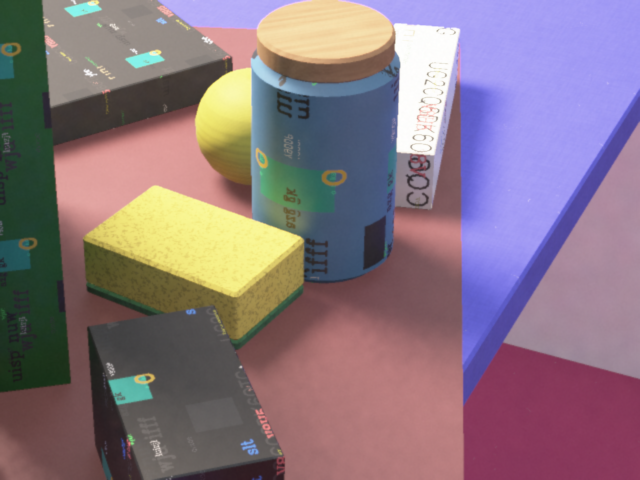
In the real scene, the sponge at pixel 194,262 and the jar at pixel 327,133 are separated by 10.1 centimetres, point to point.
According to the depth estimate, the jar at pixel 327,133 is 98.5 centimetres from the camera.
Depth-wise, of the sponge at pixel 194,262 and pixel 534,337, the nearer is the sponge at pixel 194,262.
